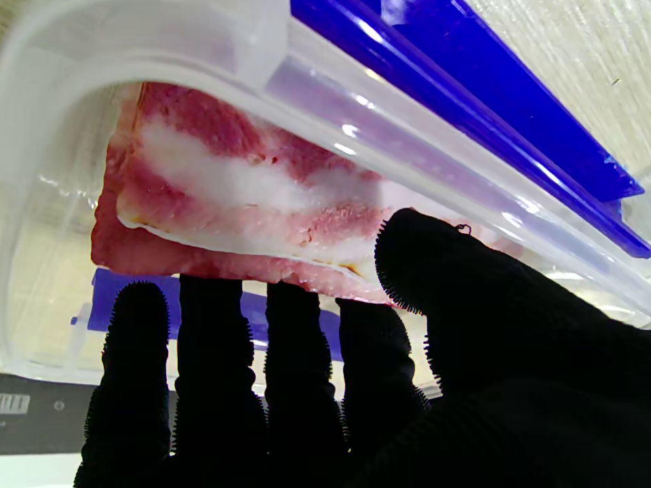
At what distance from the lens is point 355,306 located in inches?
4.67

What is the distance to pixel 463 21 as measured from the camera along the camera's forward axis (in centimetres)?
10.1

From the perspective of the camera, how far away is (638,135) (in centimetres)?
14.9

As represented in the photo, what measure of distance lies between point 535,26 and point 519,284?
0.088 meters

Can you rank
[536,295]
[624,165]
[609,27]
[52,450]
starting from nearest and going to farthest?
1. [536,295]
2. [609,27]
3. [624,165]
4. [52,450]

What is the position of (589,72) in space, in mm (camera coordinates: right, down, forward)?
(87, -57, 123)

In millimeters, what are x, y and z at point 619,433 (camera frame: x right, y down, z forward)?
(37, 24, 47)

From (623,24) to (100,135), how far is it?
6.51 inches

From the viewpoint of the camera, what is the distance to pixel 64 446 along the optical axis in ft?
1.102

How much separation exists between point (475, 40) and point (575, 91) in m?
0.050

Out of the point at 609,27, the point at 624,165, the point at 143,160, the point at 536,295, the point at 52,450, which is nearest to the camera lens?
the point at 536,295

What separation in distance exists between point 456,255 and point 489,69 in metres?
0.074

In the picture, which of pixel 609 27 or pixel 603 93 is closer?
pixel 609 27

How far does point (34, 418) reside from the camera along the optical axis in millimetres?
331

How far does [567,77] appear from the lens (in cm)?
12.4

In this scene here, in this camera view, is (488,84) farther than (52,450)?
No

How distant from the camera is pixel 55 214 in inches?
5.90

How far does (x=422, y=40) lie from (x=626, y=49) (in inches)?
2.73

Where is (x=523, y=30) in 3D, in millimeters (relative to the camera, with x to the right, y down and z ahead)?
(58, -62, 109)

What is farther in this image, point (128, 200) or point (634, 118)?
point (634, 118)

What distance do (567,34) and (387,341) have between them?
0.106m

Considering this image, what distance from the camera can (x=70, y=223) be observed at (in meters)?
0.156

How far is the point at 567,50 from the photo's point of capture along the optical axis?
0.116 metres
